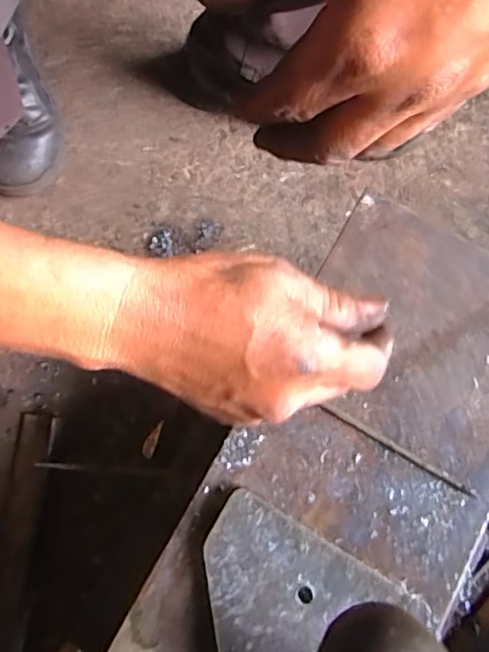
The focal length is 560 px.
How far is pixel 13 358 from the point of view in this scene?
0.604 m

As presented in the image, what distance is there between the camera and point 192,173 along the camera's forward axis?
25.00 inches

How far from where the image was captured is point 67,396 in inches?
23.50

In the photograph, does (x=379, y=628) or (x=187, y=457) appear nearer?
(x=379, y=628)

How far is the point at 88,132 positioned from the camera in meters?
0.646

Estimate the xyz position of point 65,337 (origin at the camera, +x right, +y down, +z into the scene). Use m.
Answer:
(-0.081, 0.004, 0.256)

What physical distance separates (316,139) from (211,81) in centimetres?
41.8

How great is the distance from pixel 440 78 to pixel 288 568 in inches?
12.19

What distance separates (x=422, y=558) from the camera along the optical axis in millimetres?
388

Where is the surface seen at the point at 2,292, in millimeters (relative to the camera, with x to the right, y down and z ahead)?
(-105, -15, 242)

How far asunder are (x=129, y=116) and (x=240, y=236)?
19.9 cm

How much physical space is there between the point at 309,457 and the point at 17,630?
1.165ft

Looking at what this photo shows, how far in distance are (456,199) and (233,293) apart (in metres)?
0.468

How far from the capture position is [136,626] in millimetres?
381

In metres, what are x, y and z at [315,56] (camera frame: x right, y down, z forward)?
(0.023, -0.086, 0.173)

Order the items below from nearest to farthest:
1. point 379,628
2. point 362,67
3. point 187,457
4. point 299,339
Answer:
point 379,628
point 362,67
point 299,339
point 187,457

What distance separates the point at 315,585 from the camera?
1.227ft

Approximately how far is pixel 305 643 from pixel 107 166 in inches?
20.02

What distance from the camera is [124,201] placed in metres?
0.636

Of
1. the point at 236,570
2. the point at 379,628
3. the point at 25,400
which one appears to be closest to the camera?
the point at 379,628

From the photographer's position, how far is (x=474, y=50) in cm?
16.5

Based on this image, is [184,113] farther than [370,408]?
Yes

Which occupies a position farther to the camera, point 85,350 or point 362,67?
point 85,350
